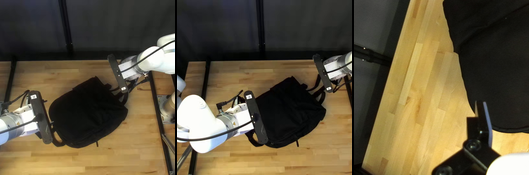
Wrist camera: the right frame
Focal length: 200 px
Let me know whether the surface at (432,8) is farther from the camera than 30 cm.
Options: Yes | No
Yes
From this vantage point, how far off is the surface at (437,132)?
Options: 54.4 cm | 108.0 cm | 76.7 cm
54.4 cm
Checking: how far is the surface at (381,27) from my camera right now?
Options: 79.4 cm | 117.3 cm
79.4 cm
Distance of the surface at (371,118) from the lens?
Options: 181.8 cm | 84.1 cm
84.1 cm
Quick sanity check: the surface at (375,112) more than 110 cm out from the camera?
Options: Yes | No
No
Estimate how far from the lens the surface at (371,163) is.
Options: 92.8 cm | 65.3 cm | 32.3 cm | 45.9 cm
65.3 cm
